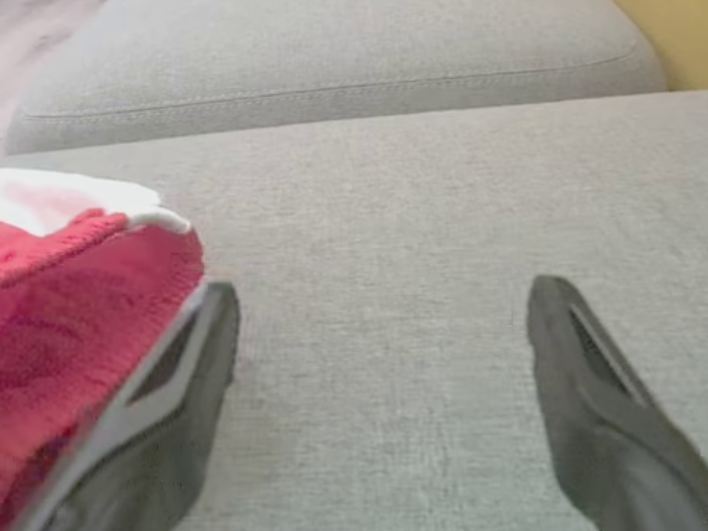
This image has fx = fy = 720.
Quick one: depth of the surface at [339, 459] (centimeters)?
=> 19.4
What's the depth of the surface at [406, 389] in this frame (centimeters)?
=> 21.1
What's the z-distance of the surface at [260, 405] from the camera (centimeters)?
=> 21.1
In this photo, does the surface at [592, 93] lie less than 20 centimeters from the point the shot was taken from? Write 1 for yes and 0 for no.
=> 0
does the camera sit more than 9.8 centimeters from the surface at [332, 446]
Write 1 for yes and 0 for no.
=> 1
